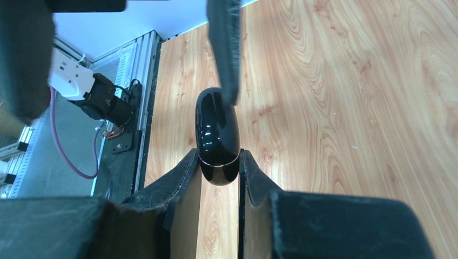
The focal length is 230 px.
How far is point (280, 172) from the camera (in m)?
0.38
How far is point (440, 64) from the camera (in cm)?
34.2
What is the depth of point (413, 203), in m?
0.29
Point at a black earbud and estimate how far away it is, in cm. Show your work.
Location: (216, 126)
Edge pixels: (212, 87), (222, 185)
Size in pixels = sqrt((222 - 212)**2 + (185 - 87)**2) = 99 px
Physical size ~ 5.5 cm
Depth = focal length * physical size / size in pixels = 230 * 5.5 / 99 = 12.8 cm
